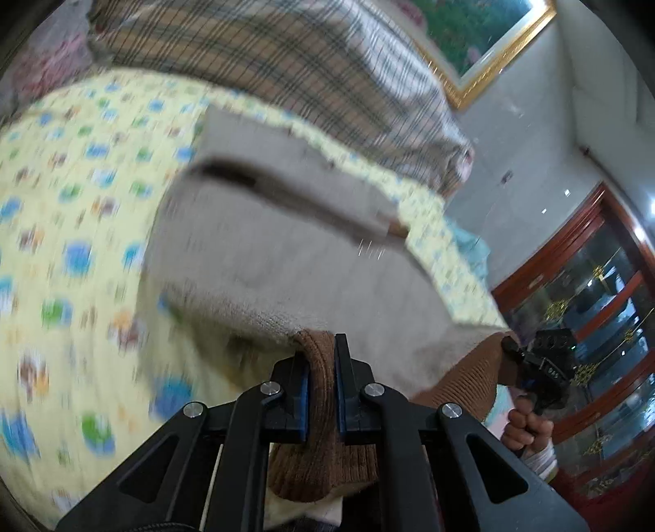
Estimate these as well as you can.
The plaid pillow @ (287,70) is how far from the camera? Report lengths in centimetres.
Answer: 46.2 cm
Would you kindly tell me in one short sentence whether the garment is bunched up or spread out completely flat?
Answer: The garment is bunched up and partly folded over.
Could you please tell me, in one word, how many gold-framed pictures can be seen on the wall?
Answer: One
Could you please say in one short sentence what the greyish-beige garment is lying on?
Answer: It is lying on a pale yellow sheet with a colourful print.
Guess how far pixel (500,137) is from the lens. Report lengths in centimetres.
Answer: 111.5 cm
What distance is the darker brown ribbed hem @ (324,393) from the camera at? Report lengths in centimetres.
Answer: 9.0 cm
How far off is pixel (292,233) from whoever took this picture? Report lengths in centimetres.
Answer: 29.4 cm
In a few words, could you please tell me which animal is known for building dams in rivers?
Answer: The beaver
